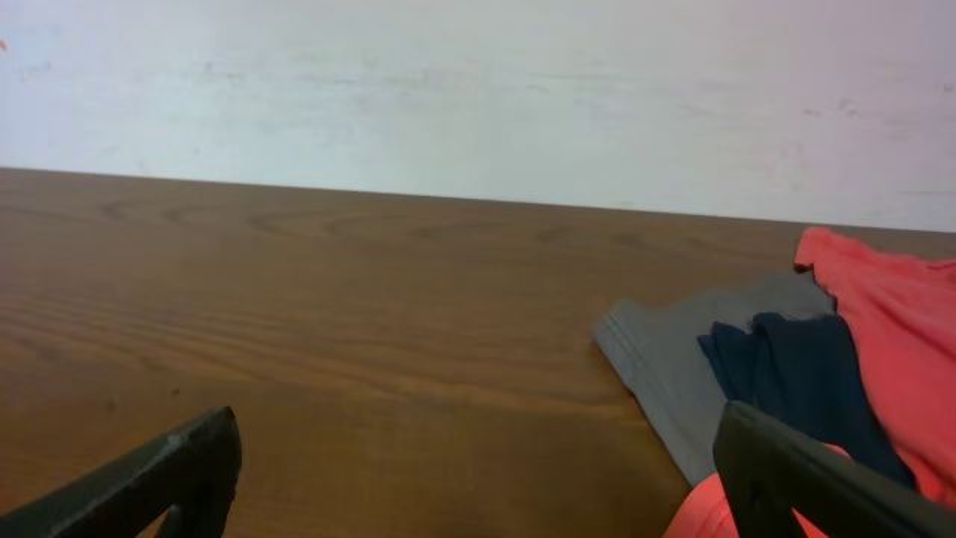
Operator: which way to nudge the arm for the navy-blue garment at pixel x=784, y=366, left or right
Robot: Right, no doubt.
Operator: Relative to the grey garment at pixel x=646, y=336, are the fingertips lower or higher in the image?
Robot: The fingertips are lower in the image.
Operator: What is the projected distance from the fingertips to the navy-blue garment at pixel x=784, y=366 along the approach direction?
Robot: About 8.3 inches.
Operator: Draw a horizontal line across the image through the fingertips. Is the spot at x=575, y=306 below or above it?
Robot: The spot at x=575, y=306 appears above the fingertips in the image.
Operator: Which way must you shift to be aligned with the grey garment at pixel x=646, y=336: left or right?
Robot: Hmm, right.
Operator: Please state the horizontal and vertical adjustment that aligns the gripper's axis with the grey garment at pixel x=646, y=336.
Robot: Go 5.3 inches right and 5.4 inches down.
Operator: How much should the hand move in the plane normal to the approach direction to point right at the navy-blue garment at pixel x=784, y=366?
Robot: It's 8.6 inches right and 5.3 inches down.
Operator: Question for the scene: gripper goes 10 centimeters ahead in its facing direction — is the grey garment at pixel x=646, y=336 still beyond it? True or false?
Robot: true
